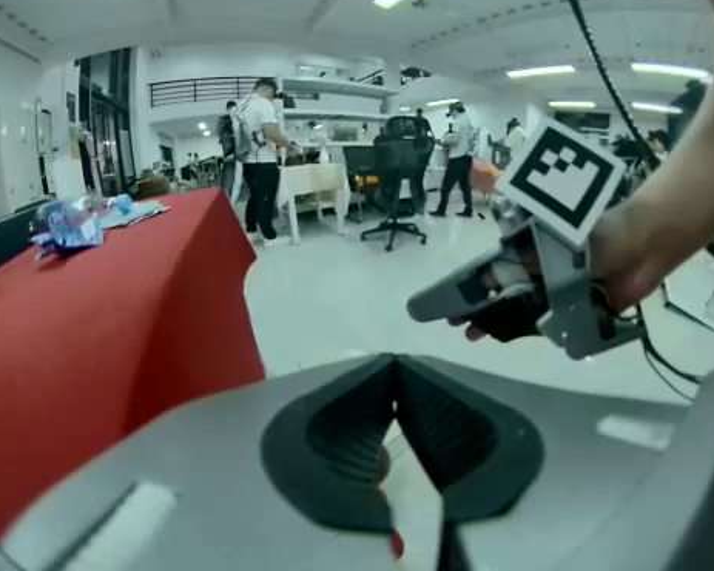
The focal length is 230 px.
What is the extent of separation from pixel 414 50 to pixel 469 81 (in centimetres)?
187.5

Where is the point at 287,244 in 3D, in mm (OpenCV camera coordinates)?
(-749, -421, 2457)

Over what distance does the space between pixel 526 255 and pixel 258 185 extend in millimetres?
2426

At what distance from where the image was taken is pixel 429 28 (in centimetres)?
221.7

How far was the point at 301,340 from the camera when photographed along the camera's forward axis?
4.159 feet

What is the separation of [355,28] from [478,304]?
4620 mm

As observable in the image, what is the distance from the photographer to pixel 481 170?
11.699ft

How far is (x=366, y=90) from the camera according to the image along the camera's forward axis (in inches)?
110.11

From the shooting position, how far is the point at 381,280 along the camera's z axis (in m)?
1.757

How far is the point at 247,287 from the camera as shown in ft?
5.757

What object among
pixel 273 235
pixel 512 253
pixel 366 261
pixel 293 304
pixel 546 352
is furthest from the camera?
pixel 273 235

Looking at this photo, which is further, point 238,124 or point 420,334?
point 238,124

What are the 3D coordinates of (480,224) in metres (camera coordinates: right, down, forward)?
(1.636, -0.775, 2.748)

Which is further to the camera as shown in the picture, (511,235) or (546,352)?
(546,352)

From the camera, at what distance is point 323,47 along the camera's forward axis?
8.480 feet

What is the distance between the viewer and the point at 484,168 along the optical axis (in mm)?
3556

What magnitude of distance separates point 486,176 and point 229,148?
4.097 meters

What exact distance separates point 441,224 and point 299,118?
7.820 ft

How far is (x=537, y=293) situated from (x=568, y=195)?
0.070 m

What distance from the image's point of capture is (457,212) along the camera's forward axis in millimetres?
3238

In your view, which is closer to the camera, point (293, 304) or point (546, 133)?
point (546, 133)

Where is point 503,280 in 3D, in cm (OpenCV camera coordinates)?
(9.8, -0.1, 13.9)

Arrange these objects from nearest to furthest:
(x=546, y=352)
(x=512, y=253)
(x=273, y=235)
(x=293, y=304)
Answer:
1. (x=512, y=253)
2. (x=546, y=352)
3. (x=293, y=304)
4. (x=273, y=235)
